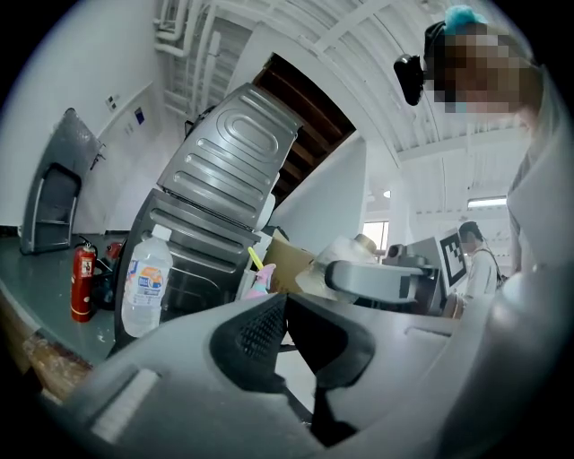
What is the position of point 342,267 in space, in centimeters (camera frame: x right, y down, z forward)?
(4.3, 3.2, 9.9)

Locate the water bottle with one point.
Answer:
(144, 284)

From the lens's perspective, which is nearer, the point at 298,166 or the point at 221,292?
the point at 221,292

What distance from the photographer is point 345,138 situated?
4.794 feet

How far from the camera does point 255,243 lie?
2.124 ft

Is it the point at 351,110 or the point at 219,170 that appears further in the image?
the point at 351,110

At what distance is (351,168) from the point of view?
1430mm

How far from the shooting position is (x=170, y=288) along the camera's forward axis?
0.422 meters

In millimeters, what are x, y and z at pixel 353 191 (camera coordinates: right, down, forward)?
(690, -372, 1286)

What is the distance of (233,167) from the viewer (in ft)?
1.910

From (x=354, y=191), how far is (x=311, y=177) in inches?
34.10

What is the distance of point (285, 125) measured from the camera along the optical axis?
74.7 centimetres

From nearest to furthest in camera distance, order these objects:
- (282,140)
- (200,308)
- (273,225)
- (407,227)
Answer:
(200,308), (282,140), (407,227), (273,225)

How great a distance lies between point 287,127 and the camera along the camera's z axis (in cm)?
75.4

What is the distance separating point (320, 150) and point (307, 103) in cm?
62.0

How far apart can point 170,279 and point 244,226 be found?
39.5 centimetres

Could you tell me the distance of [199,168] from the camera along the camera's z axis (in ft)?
1.630

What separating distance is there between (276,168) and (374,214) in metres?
2.651
